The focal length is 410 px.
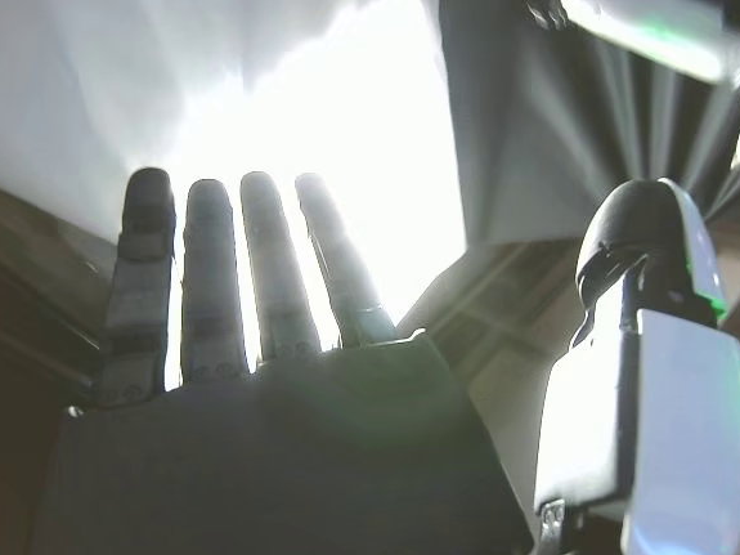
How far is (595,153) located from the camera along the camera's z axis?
3.430ft

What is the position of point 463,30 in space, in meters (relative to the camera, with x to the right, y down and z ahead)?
(0.189, -0.499, 0.823)

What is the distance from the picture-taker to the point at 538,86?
1.001 meters

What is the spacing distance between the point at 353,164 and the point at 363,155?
29mm

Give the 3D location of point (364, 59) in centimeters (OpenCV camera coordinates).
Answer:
(-0.8, -34.9, 65.8)

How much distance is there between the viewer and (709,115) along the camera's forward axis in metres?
0.880

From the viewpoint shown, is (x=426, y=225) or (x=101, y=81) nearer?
(x=101, y=81)

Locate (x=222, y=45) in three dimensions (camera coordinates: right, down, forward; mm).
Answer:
(-176, -275, 482)

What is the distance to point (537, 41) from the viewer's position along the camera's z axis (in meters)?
0.939

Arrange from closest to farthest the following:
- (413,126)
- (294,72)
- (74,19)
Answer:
(74,19) < (294,72) < (413,126)

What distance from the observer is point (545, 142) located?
108.1cm

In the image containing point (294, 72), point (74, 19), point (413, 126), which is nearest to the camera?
point (74, 19)

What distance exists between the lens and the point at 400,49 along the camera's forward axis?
2.318 feet

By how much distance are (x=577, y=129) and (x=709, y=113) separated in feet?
0.899

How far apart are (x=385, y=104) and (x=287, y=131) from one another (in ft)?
0.727

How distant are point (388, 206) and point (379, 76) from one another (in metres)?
0.271

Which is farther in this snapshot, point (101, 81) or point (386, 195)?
point (386, 195)

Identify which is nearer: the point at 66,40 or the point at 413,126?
the point at 66,40

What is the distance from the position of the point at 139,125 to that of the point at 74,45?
9.4cm

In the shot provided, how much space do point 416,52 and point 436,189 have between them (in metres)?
0.350

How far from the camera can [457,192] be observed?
110.4 cm

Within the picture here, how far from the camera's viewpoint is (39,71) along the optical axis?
36.7 centimetres

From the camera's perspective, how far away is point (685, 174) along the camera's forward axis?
3.192 ft
